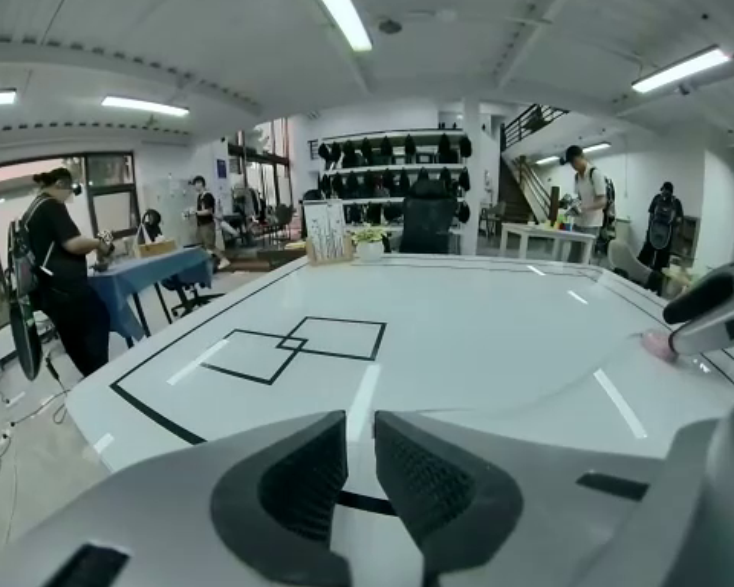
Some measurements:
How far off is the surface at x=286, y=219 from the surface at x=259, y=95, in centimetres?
approx. 234.8 cm

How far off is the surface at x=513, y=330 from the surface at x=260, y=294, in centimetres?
approx. 34.8 cm

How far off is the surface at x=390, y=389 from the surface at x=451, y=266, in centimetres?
approx. 35.6 cm

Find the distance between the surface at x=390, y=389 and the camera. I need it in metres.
approx. 0.157 m

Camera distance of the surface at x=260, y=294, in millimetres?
approx. 346 mm

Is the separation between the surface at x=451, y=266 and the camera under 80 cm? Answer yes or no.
yes

